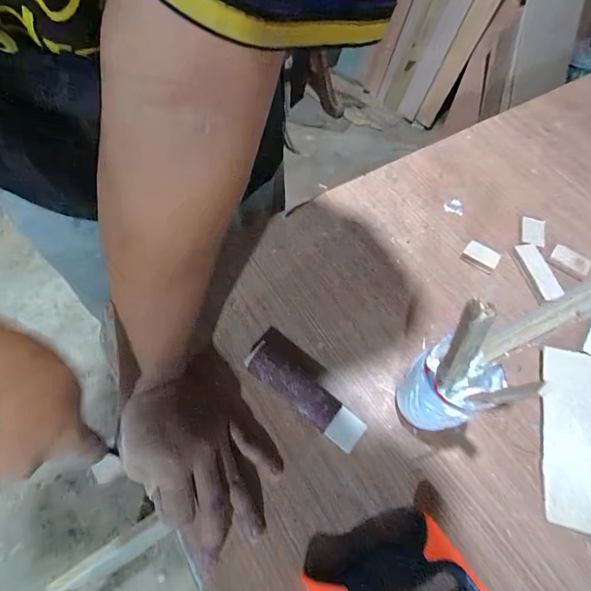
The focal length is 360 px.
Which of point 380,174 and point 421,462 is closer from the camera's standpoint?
point 421,462

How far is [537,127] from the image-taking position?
22.57 inches

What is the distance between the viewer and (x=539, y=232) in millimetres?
454

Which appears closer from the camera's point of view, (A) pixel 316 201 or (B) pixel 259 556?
(B) pixel 259 556

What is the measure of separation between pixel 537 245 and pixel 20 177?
603mm

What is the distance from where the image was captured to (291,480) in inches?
12.88

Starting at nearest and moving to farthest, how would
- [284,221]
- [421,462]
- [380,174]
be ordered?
1. [421,462]
2. [284,221]
3. [380,174]

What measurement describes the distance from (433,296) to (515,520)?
226mm

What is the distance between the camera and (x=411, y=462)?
1.113 feet

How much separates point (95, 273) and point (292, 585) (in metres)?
0.481

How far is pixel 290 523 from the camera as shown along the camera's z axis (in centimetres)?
31.1

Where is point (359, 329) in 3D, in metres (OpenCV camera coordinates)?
(0.072, 0.037, 0.401)

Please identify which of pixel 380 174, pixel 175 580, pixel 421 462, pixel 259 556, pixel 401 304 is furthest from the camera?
pixel 175 580

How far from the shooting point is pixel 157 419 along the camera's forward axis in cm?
28.7

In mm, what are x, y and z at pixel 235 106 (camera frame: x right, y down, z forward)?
(-30, -93, 178)

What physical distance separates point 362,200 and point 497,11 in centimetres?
131.1

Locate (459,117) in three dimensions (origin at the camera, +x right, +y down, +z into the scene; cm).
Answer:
(67.8, -73.8, 149.1)

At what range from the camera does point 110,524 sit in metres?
0.909

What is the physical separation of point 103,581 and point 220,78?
112.9 centimetres

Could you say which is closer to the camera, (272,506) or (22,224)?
(272,506)

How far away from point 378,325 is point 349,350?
4.8 cm

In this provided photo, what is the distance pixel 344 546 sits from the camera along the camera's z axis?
0.989ft

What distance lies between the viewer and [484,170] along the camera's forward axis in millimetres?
539
